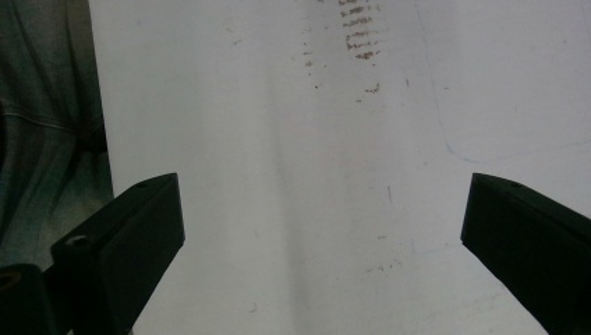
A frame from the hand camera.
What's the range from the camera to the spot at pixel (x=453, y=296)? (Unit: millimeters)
277 mm
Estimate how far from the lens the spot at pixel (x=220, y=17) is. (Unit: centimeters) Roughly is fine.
28 cm
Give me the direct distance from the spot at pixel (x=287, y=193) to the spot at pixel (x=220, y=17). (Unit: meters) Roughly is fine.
0.17 m
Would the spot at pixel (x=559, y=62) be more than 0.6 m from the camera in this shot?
no
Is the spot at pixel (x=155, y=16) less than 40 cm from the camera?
yes
